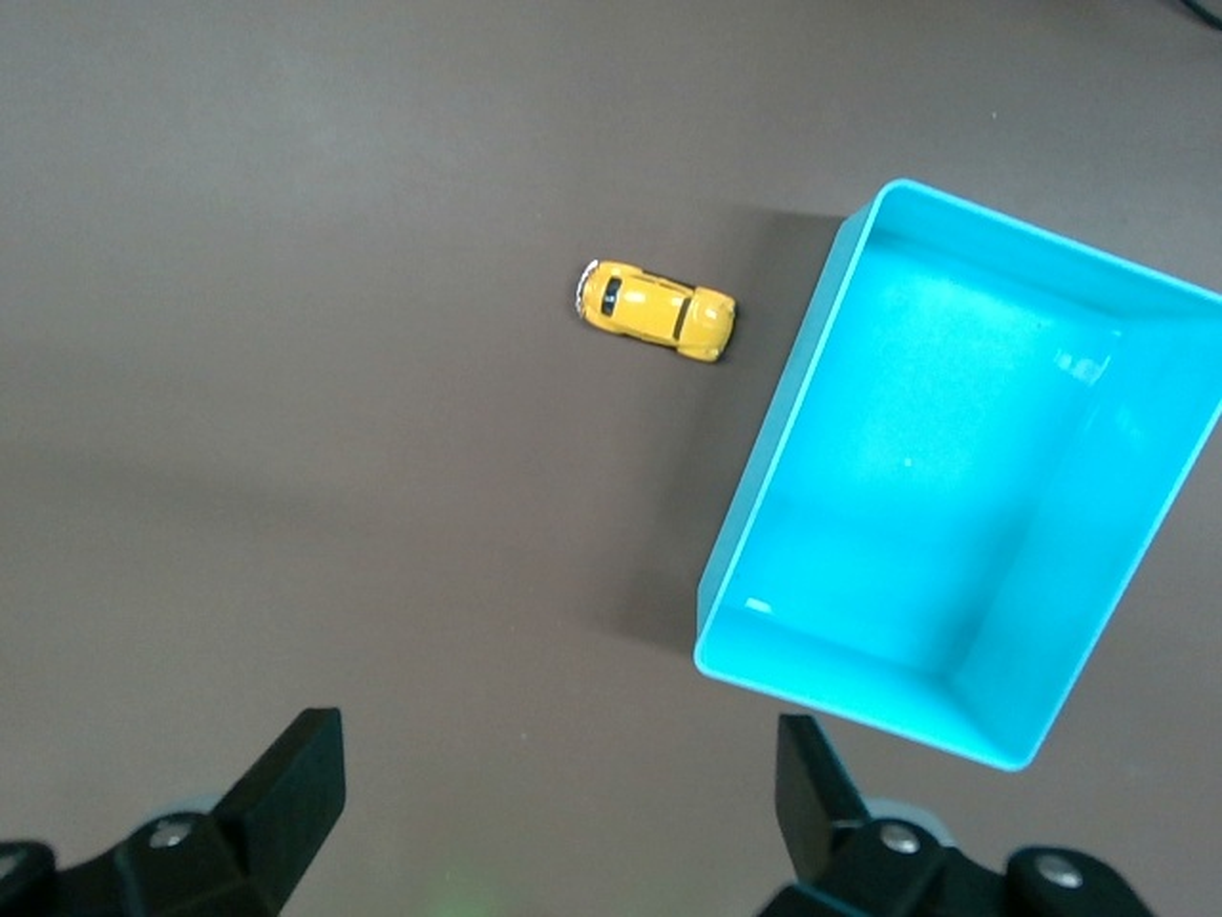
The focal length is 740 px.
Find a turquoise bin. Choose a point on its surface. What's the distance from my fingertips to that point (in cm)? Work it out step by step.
Where the fingertips would meet: at (566, 730), depth ~ 16.4 cm
Turquoise bin: at (990, 419), depth ~ 53.4 cm
Forward = object depth - fingertip depth = 53.4 - 16.4 = 37.0 cm
Right of the fingertips ~ 28.3 cm
Down from the fingertips ~ -9.0 cm
Straight-line distance = sqrt(forward**2 + right**2 + down**2) = sqrt(37.0**2 + 28.3**2 + (-9.0)**2) = 47.4 cm
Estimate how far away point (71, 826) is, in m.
0.627
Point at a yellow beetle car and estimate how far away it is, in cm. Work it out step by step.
Location: (631, 300)
Opposite edges: (580, 285), (729, 332)
Apparent size = sqrt((729 - 580)**2 + (332 - 285)**2) = 156 px
Real size ~ 10.8 cm
Depth = focal length * real size / apparent size = 740 * 10.8 / 156 = 51.2 cm
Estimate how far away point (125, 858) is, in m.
0.102
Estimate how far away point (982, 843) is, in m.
0.615
